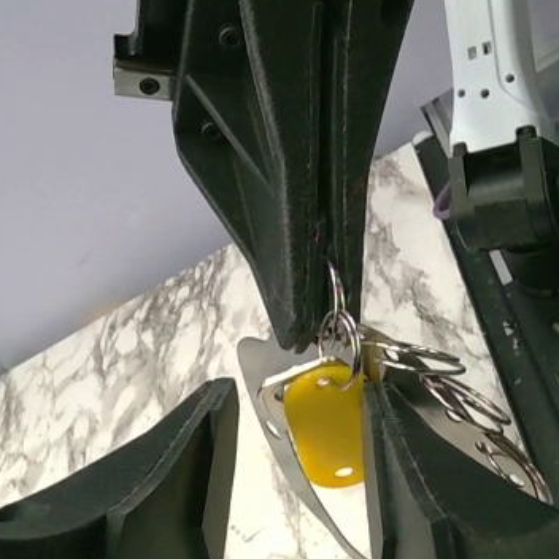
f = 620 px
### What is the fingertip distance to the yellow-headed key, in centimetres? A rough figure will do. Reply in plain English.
The distance from the fingertips to the yellow-headed key is 1 centimeter.

